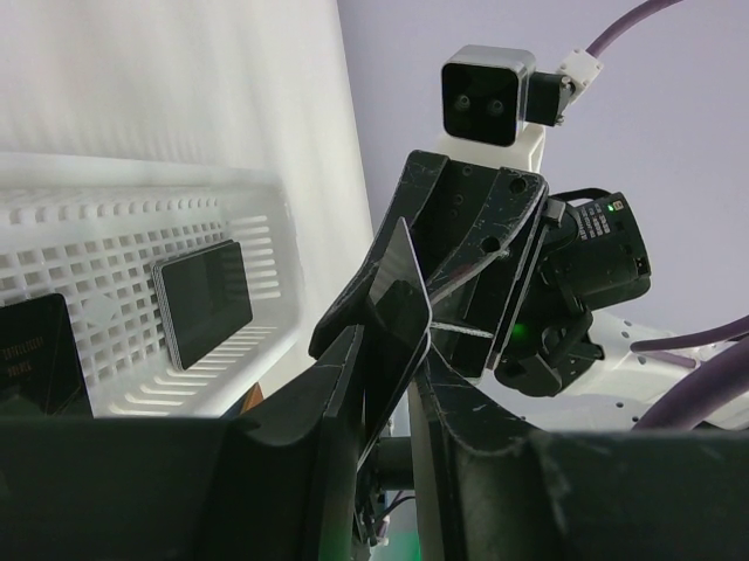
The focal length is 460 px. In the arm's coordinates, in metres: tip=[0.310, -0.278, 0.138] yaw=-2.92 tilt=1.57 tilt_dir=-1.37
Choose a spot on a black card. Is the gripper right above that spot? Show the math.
Black card: at (42, 382)
Where the gripper would land: (84, 378)
Error right in the image ≈ -0.014 m
Error up in the image ≈ -0.009 m
Image right, in the arm's axes = (cos(yaw), sin(yaw)) = (cos(-2.92), sin(-2.92)) = (-0.976, -0.220)
Image up, in the arm's axes = (-sin(yaw), cos(yaw)) = (0.220, -0.976)
Move = error right * image right + error up * image up = -0.014 * (-0.976, -0.220) + (-0.009) * (0.220, -0.976) = (0.012, 0.012) m
Goal = tip + move = (0.310, -0.278) + (0.012, 0.012) = (0.322, -0.266) m
Distance to move = sqrt(0.012^2 + 0.012^2) = 0.017 m
Lined up (within 0.02 m)? 0.017 < 0.02, so yes
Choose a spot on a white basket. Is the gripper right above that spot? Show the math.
White basket: at (87, 222)
Where the gripper would land: (84, 378)
Error right in the image ≈ -0.029 m
Error up in the image ≈ 0.056 m
Image right, in the arm's axes = (cos(yaw), sin(yaw)) = (cos(-2.92), sin(-2.92)) = (-0.976, -0.220)
Image up, in the arm's axes = (-sin(yaw), cos(yaw)) = (0.220, -0.976)
Move = error right * image right + error up * image up = -0.029 * (-0.976, -0.220) + 0.056 * (0.220, -0.976) = (0.041, -0.048) m
Goal = tip + move = (0.310, -0.278) + (0.041, -0.048) = (0.351, -0.326) m
Distance to move = sqrt(0.041^2 + (-0.048)^2) = 0.063 m
Lined up (within 0.02 m)? 0.063 >= 0.02, so no
